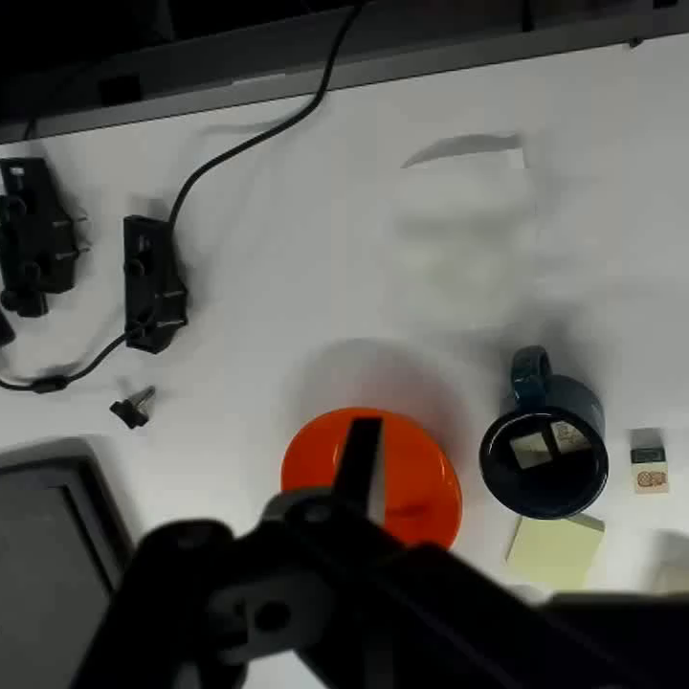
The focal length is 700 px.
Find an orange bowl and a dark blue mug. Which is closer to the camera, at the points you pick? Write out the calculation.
Orange bowl: at (423, 499), depth ≈ 67.5 cm
Dark blue mug: at (542, 443), depth ≈ 59.8 cm
Comparison: 59.8 < 67.5
Answer: dark blue mug
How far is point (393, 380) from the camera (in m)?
0.65
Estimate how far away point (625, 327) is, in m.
0.59
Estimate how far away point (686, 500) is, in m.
0.63
